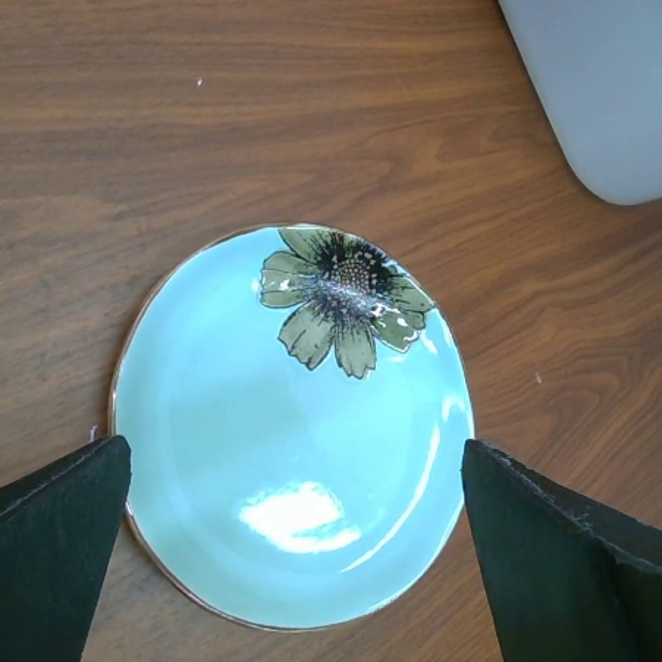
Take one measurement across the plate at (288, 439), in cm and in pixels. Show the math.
True span ≈ 19.1 cm
Opposite edges: (257, 229), (329, 623)
Span in the image = √((329 − 257)² + (623 − 229)²) = 401 px
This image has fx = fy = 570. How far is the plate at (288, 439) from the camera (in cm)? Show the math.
Depth = focal length × true span ÷ span in the image = 570 × 19.1 ÷ 401 = 27.1 cm
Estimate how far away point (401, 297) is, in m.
0.320
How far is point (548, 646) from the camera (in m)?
0.093
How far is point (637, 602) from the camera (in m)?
0.068
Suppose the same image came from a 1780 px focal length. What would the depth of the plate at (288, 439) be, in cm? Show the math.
Depth = focal length × true span ÷ span in the image = 1780 × 19.1 ÷ 401 = 84.8 cm
